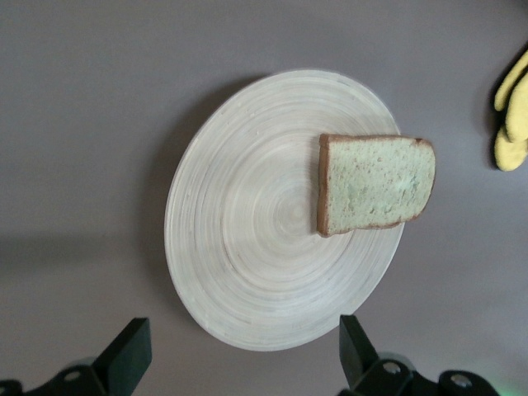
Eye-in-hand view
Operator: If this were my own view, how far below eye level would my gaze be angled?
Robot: around 60°
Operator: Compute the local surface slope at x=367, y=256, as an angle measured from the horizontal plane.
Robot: around 21°
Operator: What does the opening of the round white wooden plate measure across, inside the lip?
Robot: around 0.28m
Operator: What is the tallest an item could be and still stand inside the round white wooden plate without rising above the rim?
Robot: around 0.03m
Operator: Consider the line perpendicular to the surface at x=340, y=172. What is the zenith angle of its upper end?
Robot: around 16°
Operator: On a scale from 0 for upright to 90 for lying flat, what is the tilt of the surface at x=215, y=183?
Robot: around 68°
